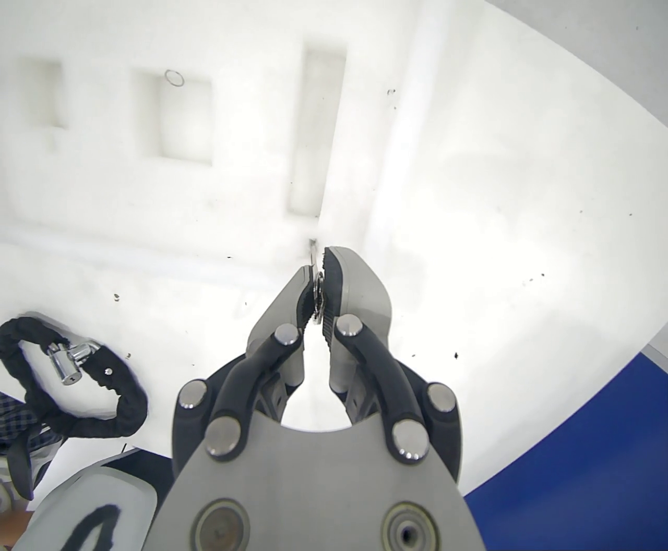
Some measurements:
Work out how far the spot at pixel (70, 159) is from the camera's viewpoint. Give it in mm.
Approximately 159 mm.
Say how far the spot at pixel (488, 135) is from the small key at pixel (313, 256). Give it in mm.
roughly 149 mm
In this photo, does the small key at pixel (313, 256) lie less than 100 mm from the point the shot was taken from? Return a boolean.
false
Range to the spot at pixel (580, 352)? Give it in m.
Around 0.242 m.
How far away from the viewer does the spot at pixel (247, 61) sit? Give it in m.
It's 0.132 m away.
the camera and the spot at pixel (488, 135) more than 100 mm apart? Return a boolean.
true
